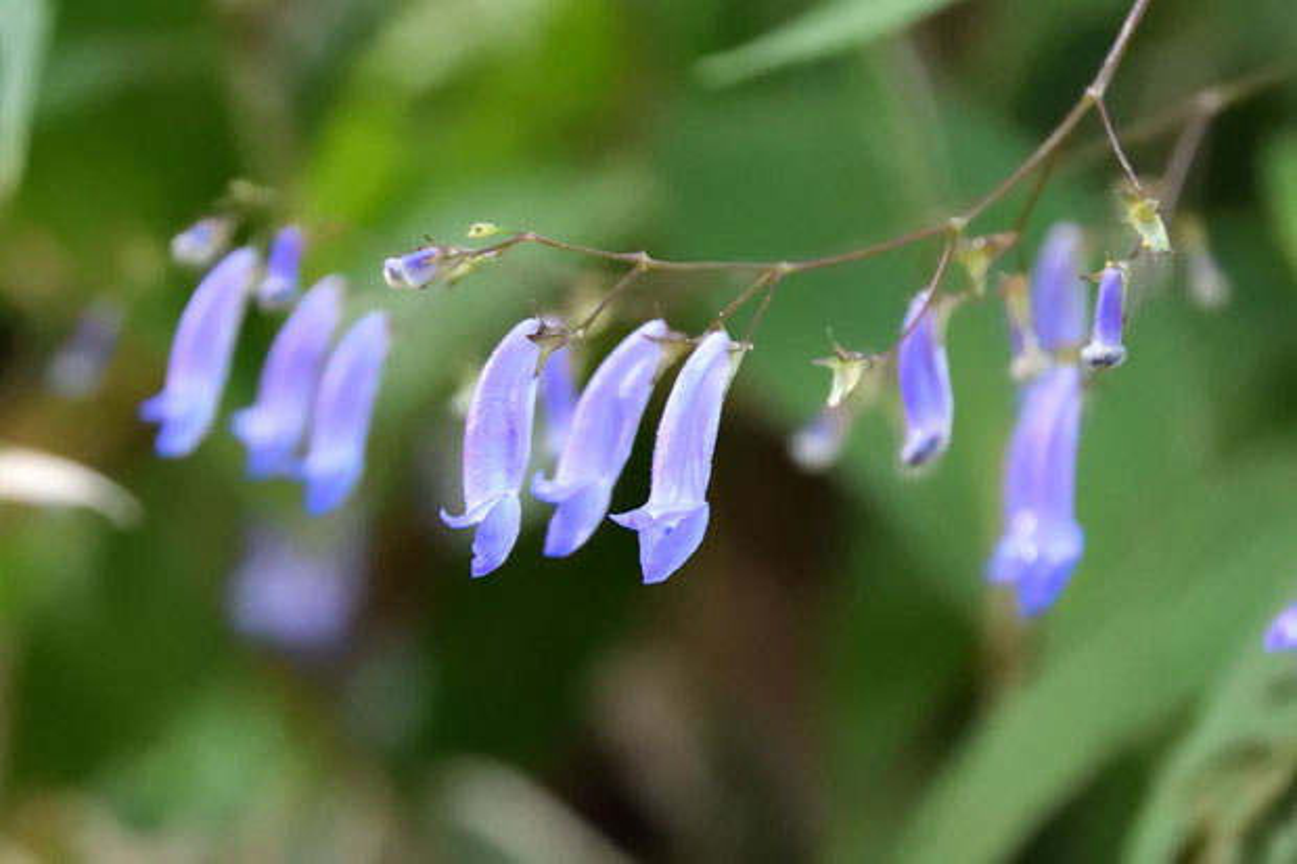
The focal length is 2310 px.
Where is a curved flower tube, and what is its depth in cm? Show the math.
Position in the image: (498, 446)
Opposite edges: (480, 574), (519, 323)
Apparent size = √((519 - 480)² + (574 - 323)²) = 254 px
Physical size ≈ 1.8 cm
Depth = focal length × physical size / apparent size = 2310 × 1.8 / 254 = 16.4 cm
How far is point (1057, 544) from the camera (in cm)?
17.4
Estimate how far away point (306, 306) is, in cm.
18.9
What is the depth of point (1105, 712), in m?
0.212
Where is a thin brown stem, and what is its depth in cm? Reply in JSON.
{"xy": [1118, 147], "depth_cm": 16.3}
